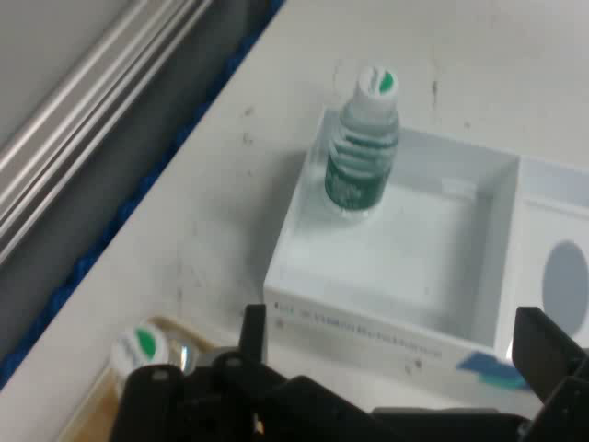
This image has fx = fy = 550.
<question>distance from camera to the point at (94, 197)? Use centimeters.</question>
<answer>Approximately 68.3 centimeters.</answer>
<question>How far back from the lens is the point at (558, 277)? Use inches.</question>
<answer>Roughly 21.8 inches from the viewpoint.</answer>
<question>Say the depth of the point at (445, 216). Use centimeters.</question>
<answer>The depth is 58.0 centimeters.</answer>
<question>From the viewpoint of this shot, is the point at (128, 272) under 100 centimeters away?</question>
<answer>Yes</answer>
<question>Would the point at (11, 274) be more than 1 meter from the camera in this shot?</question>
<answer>No</answer>
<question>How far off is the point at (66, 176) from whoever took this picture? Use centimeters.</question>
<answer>About 58.7 centimeters from the camera.</answer>
